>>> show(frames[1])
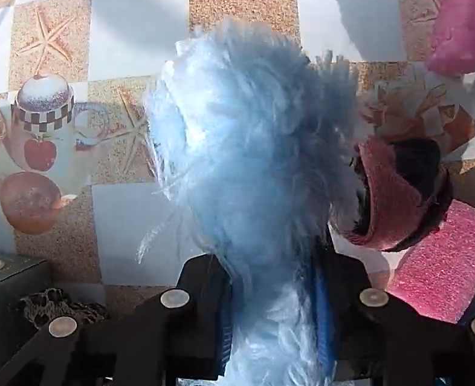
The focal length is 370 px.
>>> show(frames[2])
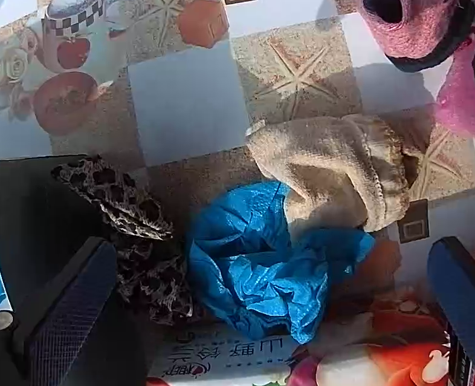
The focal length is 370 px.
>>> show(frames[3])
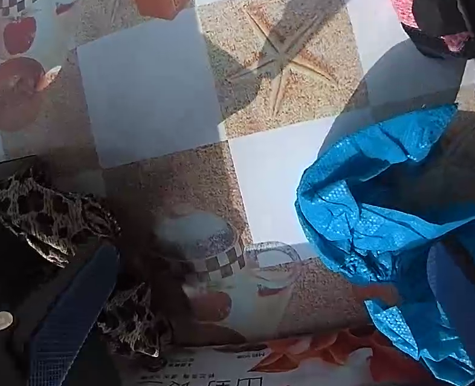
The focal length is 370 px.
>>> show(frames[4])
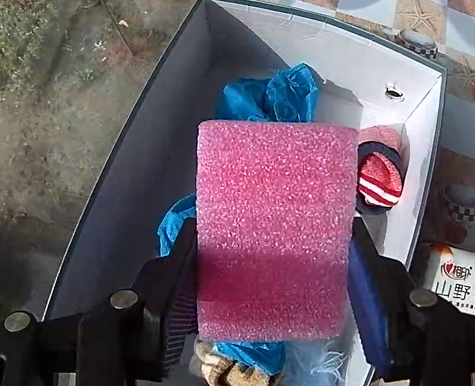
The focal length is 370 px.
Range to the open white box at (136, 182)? 0.282 m
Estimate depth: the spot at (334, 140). 0.100 m
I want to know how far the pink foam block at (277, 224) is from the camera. 0.103 m
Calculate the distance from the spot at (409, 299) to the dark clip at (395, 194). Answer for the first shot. 0.071 m
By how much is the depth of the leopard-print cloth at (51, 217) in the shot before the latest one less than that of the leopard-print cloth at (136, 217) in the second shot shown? 0.036 m
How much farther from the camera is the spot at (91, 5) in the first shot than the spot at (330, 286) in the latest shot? 0.094 m
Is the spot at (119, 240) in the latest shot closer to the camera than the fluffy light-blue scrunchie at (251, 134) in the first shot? No
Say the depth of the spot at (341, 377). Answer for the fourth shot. 0.233 m
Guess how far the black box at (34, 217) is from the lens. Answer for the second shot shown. 0.152 m
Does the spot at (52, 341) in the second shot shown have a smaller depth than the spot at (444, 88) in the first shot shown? Yes
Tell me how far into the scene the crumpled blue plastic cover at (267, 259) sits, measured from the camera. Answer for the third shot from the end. 0.167 m
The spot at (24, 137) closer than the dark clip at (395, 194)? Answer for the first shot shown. No
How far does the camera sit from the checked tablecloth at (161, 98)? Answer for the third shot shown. 0.161 m
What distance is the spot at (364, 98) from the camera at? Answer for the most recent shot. 0.314 m
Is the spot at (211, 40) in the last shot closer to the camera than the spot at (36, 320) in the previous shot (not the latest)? No
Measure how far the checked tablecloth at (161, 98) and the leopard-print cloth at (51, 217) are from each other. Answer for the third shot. 0.074 m
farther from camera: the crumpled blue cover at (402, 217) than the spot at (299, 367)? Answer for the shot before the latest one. No
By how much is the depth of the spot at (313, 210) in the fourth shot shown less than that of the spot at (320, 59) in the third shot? 0.045 m
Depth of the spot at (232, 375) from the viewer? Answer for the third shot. 0.158 m
